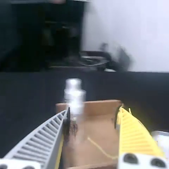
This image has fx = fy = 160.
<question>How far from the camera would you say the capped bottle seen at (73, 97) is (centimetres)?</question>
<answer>About 31.0 centimetres.</answer>
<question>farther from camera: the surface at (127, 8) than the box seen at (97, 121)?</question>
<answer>Yes.</answer>
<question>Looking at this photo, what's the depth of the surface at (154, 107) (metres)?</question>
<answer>Estimated at 0.491 metres.</answer>
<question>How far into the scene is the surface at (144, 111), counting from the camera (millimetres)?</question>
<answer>Close to 474 millimetres.</answer>
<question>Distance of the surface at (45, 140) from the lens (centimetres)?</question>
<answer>Looks like 9.1 centimetres.</answer>
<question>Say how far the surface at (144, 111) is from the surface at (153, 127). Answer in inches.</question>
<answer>Roughly 2.2 inches in a straight line.</answer>
